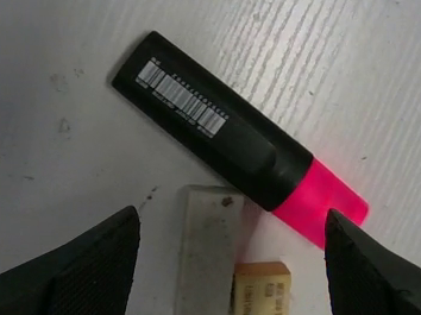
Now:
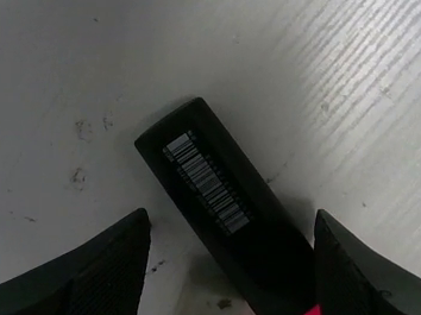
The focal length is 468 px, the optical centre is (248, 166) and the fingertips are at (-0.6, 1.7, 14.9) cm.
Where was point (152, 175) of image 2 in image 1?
[132, 106]
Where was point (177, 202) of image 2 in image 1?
[159, 122]
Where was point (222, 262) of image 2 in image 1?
[212, 162]
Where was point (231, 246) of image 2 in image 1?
[216, 146]
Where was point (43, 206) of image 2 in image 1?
[38, 162]
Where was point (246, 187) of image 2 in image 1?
[215, 94]
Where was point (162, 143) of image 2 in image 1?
[133, 74]
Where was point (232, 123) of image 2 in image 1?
[187, 48]
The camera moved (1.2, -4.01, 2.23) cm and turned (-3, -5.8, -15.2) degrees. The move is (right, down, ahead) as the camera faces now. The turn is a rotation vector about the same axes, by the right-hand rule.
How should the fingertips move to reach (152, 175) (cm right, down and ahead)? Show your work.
In image 1: (132, 106)
Lens distortion: small
Corrected for the turn = (132, 106) rotated by (3, 5.8, 15.2) degrees = (203, 60)
Shift in y = 60 - 175 = -115 px
Pixels from centre = 60 - 166 = -106 px
Depth = (focal length * move down - pixels from centre * move ahead) / shift = (468 * (-4.01) - (-106) * 2.23) / (-115) = (-1876.68 - (-236.38)) / (-115) = -1640.3 / (-115) = 14.3 cm
Right of the camera = (x - centre x) * depth / focal length = (152 - 248) * 14.3 / 468 = -2.9 cm
Down from the camera = (y - centre y) * depth / focal length = (175 - 166) * 14.3 / 468 = 0.3 cm
From the fingertips = (right, down, depth) - fingertips = (-2.9, 0.3, 14.3) - (-0.6, 1.7, 14.9) = (-2.3, -1.4, -0.6) cm
Would the fingertips close on that exact spot? maybe
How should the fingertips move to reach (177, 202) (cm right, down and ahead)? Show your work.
In image 1: (159, 122)
Lens distortion: small
Corrected for the turn = (159, 122) rotated by (3, 5.8, 15.2) degrees = (224, 83)
Shift in y = 83 - 202 = -119 px
Pixels from centre = 83 - 166 = -83 px
Depth = (focal length * move down - pixels from centre * move ahead) / shift = (468 * (-4.01) - (-83) * 2.23) / (-119) = (-1876.68 - (-185.09)) / (-119) = -1691.59 / (-119) = 14.2 cm
Right of the camera = (x - centre x) * depth / focal length = (177 - 248) * 14.2 / 468 = -2.2 cm
Down from the camera = (y - centre y) * depth / focal length = (202 - 166) * 14.2 / 468 = 1.1 cm
From the fingertips = (right, down, depth) - fingertips = (-2.2, 1.1, 14.2) - (-0.6, 1.7, 14.9) = (-1.6, -0.6, -0.7) cm
Would the fingertips close on that exact spot? yes
